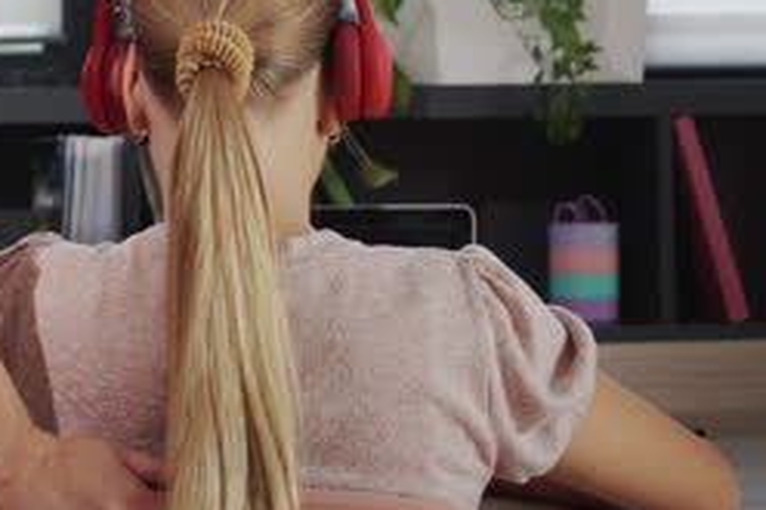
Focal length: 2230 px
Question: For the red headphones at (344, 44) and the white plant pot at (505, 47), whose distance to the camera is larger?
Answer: The white plant pot

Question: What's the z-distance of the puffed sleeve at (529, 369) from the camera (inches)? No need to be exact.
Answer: About 56 in

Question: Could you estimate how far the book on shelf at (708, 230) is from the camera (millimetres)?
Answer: About 2264 mm

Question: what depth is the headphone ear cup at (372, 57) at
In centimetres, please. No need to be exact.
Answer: About 145 cm

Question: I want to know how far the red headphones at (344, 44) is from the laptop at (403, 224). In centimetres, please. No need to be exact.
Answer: About 72 cm

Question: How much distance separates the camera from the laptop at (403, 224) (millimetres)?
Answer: About 2160 mm

